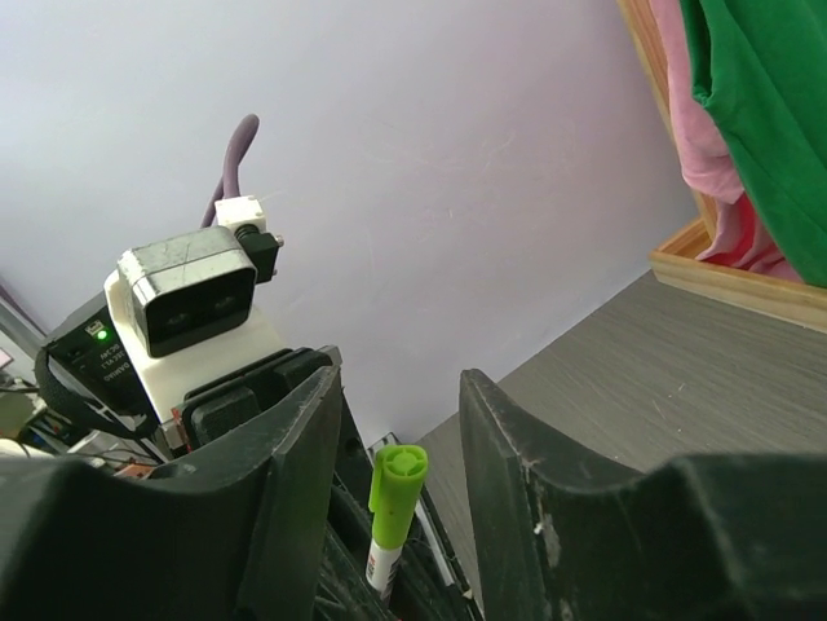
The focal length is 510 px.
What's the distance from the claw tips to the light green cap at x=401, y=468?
2.9 cm
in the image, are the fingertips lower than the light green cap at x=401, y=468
no
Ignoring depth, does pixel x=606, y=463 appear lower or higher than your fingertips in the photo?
lower
